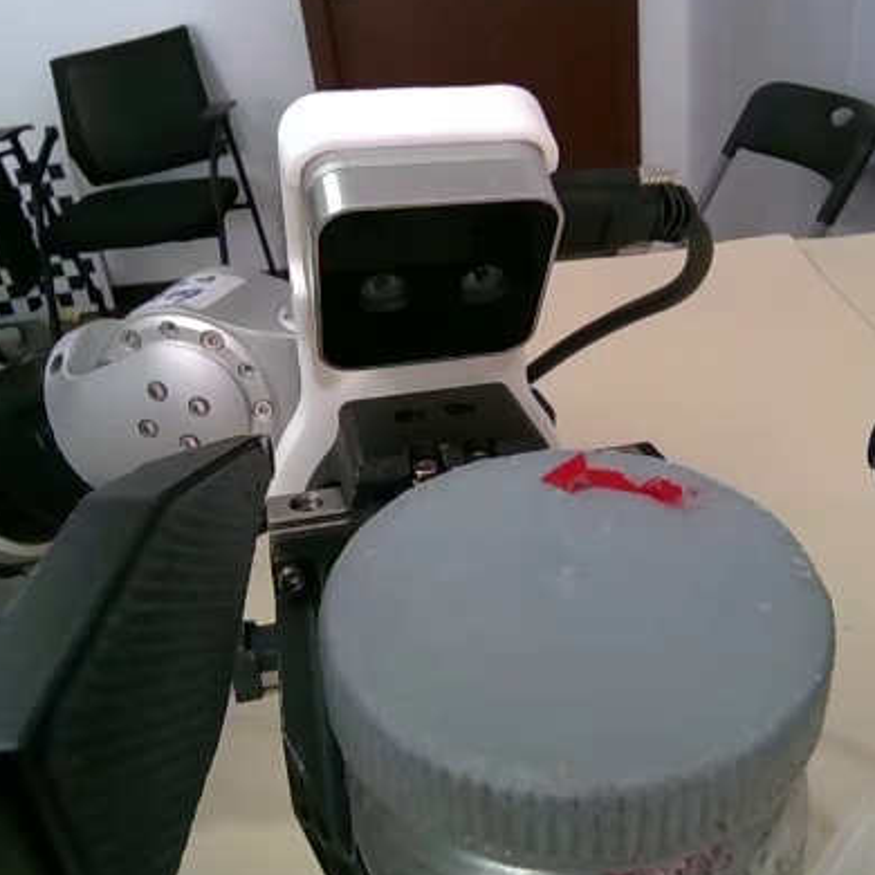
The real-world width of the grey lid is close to 4.7cm.
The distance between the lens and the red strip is 9.7cm.
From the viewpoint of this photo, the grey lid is 7.5cm away.
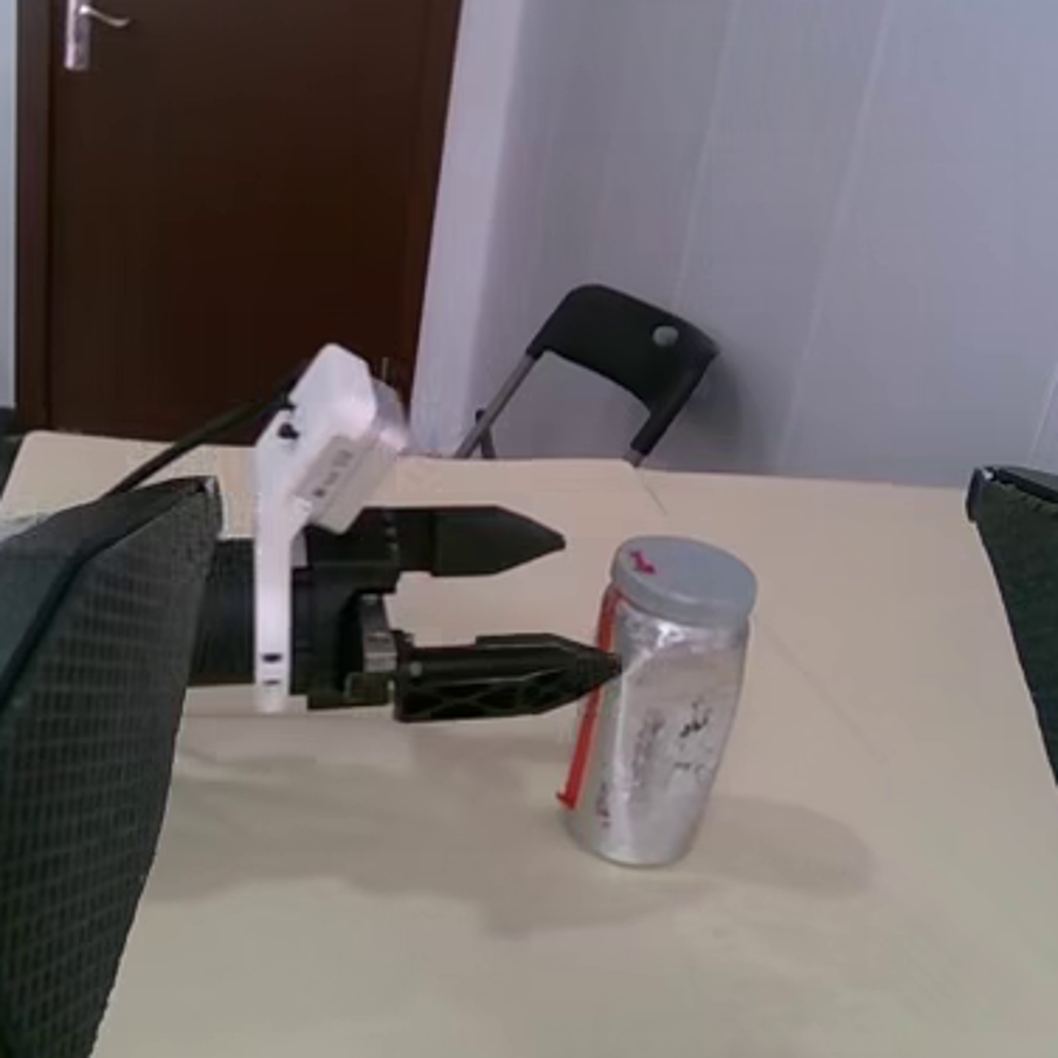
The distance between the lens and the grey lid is 36.8cm.
